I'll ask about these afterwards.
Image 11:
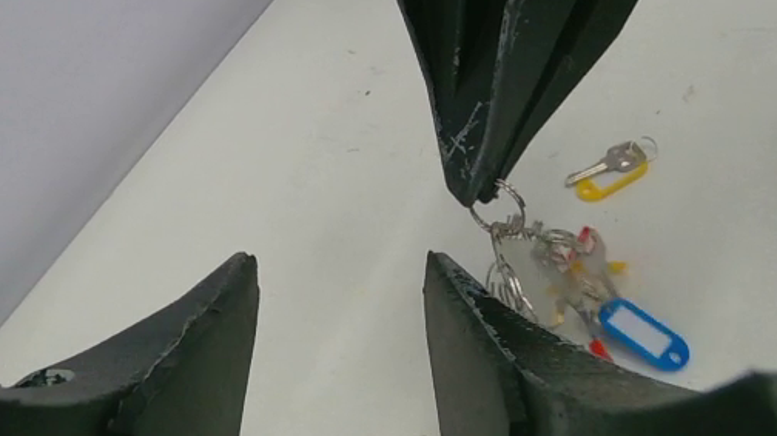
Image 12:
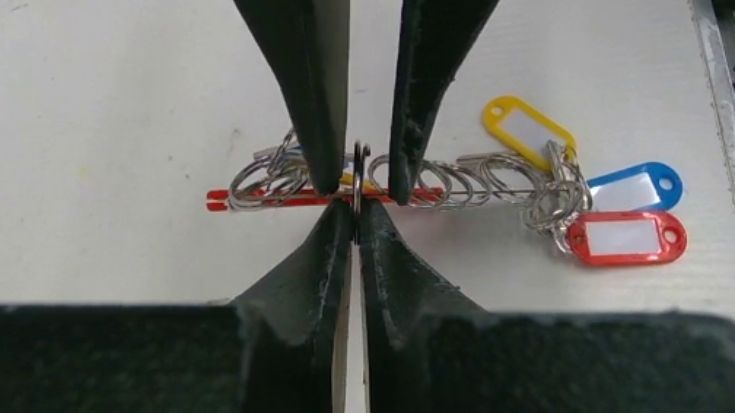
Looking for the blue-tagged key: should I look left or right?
right
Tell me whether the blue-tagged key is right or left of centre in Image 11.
right
